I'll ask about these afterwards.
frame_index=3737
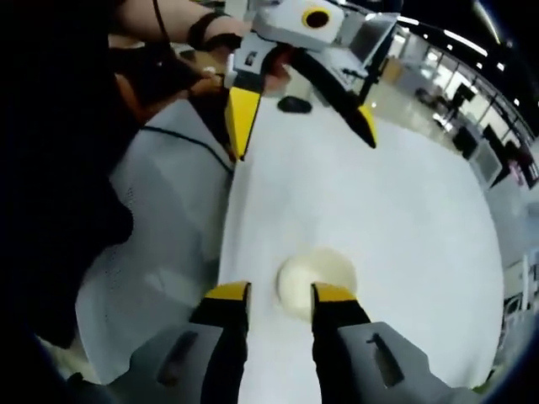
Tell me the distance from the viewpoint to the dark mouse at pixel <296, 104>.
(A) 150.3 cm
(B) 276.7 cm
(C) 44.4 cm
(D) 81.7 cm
(C) 44.4 cm
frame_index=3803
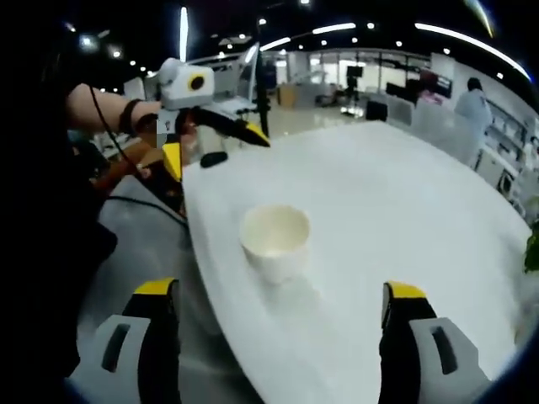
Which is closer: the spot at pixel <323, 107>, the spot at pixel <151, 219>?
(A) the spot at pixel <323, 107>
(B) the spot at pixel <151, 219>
(B) the spot at pixel <151, 219>
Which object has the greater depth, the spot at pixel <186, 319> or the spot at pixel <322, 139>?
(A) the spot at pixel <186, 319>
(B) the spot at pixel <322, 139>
(B) the spot at pixel <322, 139>
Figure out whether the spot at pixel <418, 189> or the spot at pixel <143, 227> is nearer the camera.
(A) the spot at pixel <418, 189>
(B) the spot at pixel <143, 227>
(B) the spot at pixel <143, 227>
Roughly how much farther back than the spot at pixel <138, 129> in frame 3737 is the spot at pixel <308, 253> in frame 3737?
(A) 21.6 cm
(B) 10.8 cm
(B) 10.8 cm
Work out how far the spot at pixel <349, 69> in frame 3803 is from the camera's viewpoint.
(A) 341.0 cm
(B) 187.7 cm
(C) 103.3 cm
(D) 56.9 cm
(A) 341.0 cm
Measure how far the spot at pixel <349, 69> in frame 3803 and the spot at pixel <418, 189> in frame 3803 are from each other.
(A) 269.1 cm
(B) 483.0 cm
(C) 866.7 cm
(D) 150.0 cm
(B) 483.0 cm
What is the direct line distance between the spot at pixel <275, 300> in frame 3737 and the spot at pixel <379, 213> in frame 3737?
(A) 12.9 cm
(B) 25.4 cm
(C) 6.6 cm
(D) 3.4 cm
(B) 25.4 cm
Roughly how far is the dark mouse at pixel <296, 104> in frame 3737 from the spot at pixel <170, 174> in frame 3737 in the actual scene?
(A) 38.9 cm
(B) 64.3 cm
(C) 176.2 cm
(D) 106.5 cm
(A) 38.9 cm
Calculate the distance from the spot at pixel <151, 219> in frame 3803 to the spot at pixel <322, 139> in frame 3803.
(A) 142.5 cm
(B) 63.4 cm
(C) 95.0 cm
(B) 63.4 cm
